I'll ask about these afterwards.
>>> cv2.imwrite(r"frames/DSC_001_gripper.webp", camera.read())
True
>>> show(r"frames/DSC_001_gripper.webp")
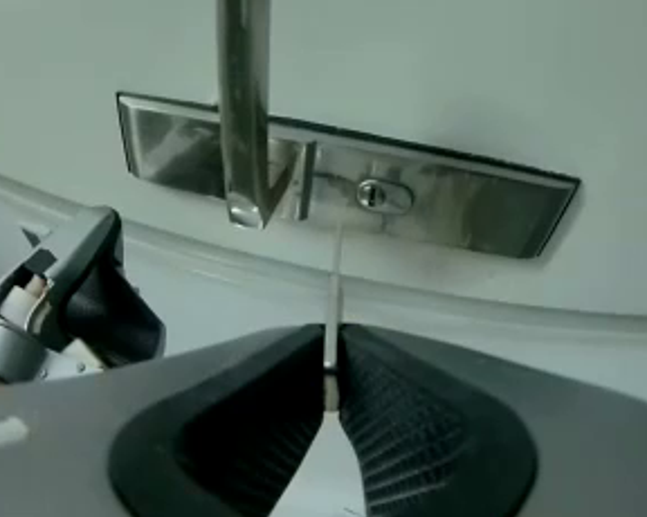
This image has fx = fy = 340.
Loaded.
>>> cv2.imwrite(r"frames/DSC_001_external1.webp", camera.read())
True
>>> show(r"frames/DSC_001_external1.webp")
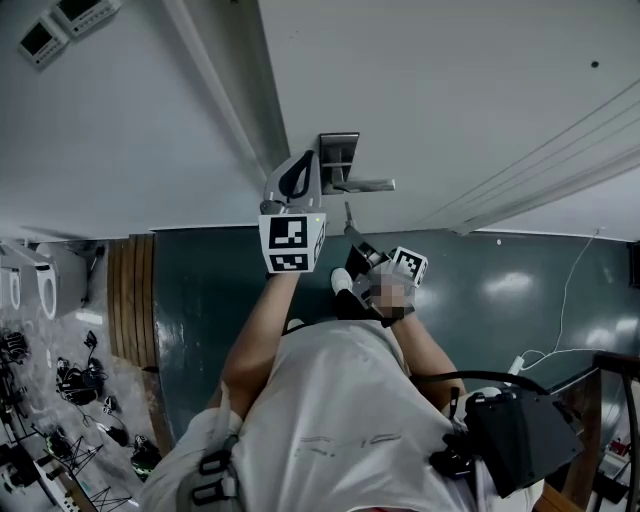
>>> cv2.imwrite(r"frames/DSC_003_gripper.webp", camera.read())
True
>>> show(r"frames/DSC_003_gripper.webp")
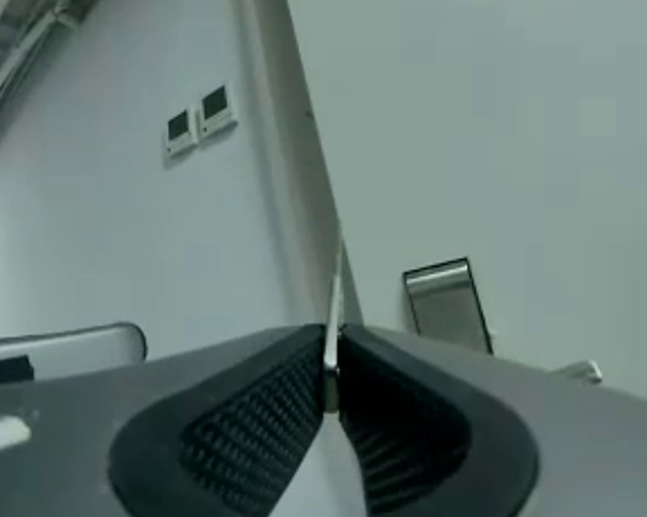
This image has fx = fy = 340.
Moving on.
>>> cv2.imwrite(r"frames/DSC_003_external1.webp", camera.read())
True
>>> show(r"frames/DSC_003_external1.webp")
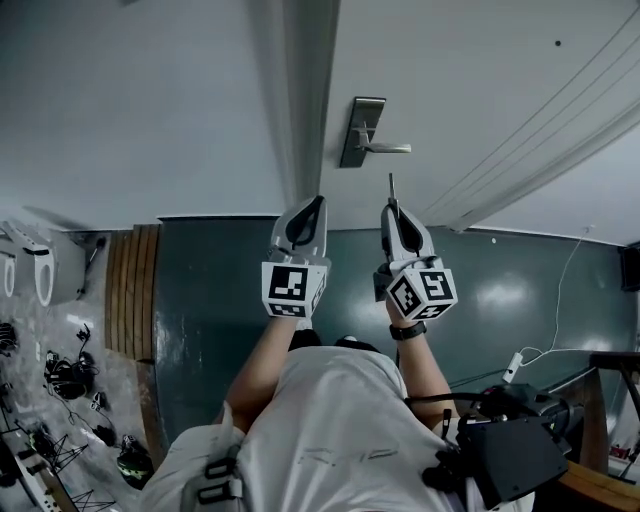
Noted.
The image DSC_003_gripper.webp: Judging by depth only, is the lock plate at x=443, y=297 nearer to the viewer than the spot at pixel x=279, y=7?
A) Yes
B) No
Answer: A) Yes
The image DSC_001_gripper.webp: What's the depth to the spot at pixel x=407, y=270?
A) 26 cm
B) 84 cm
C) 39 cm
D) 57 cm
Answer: A) 26 cm
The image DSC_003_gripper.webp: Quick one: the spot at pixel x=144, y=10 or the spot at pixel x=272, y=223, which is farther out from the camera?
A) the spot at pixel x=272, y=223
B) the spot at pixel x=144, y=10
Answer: B) the spot at pixel x=144, y=10
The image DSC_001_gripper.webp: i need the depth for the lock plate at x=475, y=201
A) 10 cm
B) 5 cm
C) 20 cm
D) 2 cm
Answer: C) 20 cm
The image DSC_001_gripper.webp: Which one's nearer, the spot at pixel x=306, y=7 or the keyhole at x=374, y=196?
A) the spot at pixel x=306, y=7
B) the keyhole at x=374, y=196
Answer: A) the spot at pixel x=306, y=7
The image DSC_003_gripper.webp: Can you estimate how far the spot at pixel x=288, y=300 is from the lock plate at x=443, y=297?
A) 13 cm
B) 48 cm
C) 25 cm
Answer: C) 25 cm
